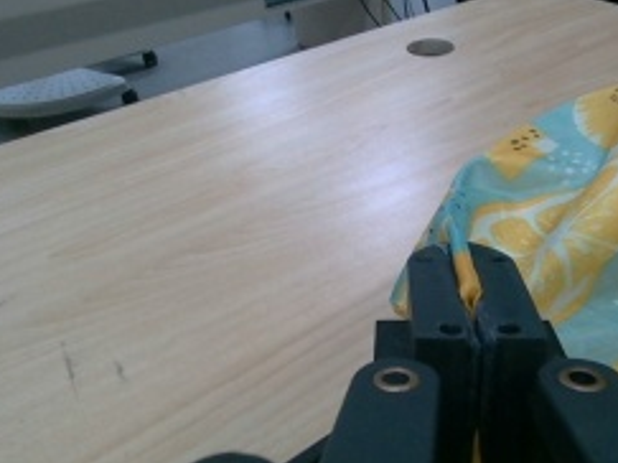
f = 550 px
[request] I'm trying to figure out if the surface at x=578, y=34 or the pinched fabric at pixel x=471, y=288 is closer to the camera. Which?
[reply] pinched fabric at pixel x=471, y=288
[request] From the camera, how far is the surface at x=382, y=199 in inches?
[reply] 14.5
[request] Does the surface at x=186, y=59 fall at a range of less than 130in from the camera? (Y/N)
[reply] Y
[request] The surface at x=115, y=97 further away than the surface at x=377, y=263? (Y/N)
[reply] Y
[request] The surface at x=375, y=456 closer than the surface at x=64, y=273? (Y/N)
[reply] Y
